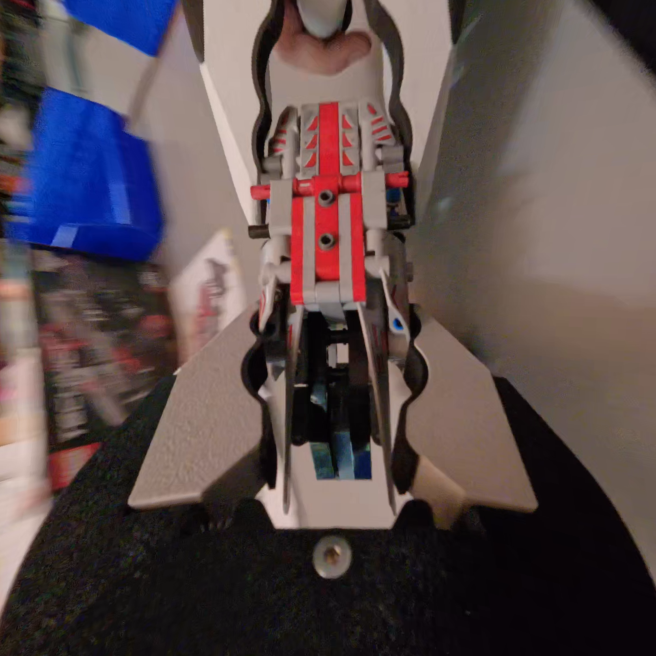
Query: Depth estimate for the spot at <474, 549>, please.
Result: 4.9 cm or so.
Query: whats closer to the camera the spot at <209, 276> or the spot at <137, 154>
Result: The closer one is the spot at <209, 276>.
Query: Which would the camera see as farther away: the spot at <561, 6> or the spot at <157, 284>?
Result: The spot at <157, 284>, I'd say.
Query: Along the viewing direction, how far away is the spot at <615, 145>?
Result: 15.2 cm or so.
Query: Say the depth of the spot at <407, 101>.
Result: Somewhere near 12.6 cm.
